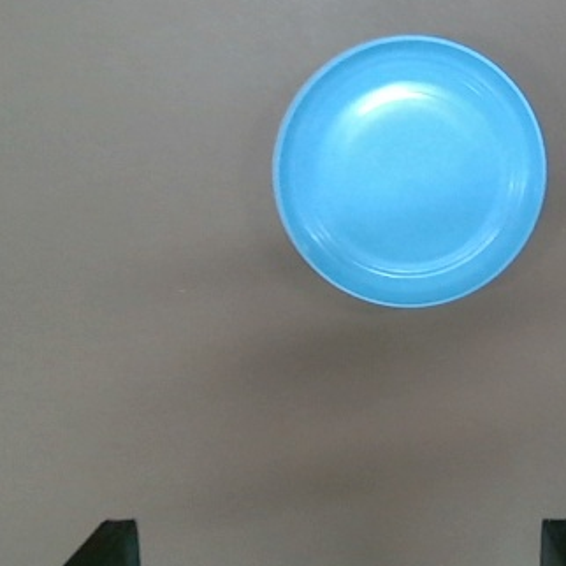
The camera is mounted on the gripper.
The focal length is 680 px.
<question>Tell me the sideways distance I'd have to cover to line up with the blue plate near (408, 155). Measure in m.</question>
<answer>Around 0.027m right.</answer>
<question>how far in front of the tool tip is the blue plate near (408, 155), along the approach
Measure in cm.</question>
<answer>35.7cm.</answer>
